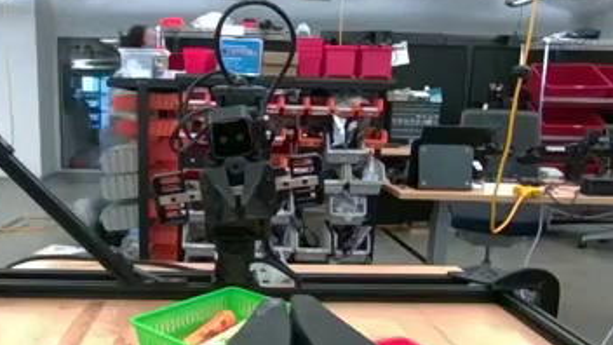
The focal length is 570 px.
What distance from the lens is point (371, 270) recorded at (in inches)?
35.06

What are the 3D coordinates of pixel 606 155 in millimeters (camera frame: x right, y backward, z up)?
(1400, -2894, 68)

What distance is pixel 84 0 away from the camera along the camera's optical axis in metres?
4.74

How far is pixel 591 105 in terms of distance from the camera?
395.4 cm

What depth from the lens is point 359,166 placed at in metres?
2.31

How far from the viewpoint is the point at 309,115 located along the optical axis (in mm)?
2250

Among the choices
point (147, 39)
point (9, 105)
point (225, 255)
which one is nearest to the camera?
point (225, 255)

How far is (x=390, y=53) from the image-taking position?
2.29 meters

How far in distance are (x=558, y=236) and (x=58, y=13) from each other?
174.76 inches

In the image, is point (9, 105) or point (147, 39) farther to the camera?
point (9, 105)

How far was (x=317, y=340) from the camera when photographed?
0.08 m

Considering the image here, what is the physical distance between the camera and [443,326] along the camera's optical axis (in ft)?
2.27

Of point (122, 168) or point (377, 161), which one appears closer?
point (377, 161)

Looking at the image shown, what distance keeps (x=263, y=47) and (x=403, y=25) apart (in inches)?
113.89

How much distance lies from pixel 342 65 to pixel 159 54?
0.92 m

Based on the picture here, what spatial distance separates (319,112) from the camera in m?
2.23

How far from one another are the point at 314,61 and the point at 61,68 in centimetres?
331.3

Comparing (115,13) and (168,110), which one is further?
(115,13)

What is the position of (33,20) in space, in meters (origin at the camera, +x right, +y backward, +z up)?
(-2.303, -4.611, 1.296)

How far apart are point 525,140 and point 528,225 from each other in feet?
1.28

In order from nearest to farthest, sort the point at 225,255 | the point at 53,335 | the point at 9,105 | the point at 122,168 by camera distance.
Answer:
the point at 53,335
the point at 225,255
the point at 122,168
the point at 9,105

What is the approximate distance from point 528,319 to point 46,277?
633 millimetres

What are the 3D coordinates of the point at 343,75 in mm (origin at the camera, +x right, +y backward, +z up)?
(135, -2276, 371)
